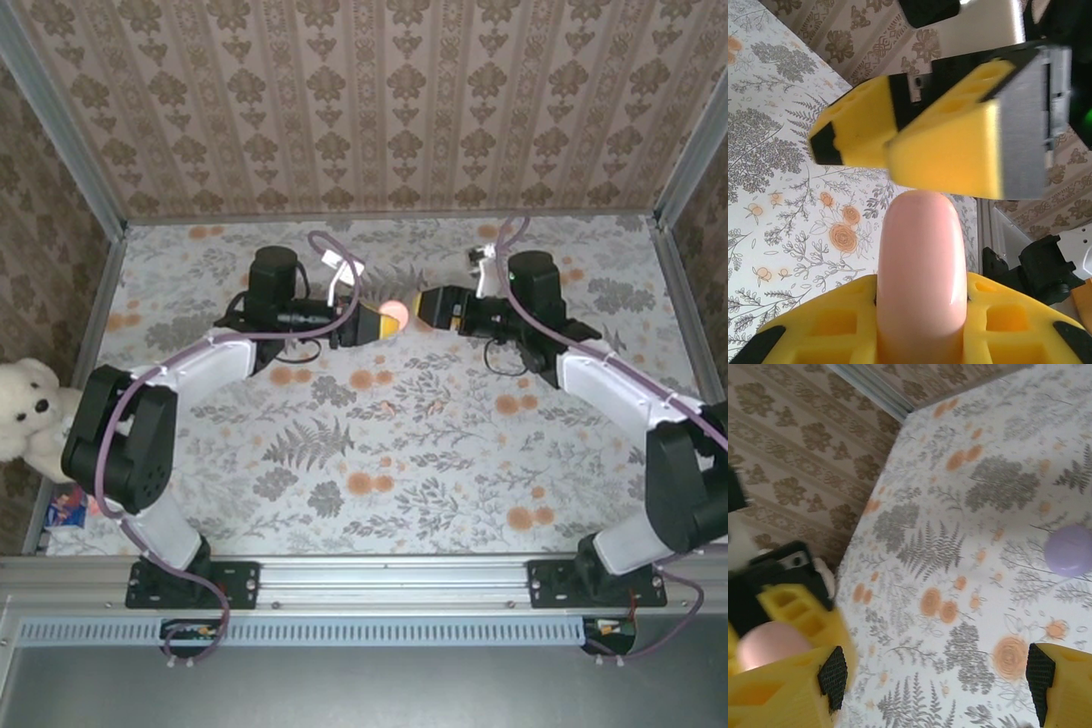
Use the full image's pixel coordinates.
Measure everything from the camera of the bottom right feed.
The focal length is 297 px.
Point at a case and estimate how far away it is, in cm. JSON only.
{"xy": [767, 647], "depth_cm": 10.2}
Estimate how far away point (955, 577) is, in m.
0.392
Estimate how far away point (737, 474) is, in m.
0.143
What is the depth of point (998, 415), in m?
0.455
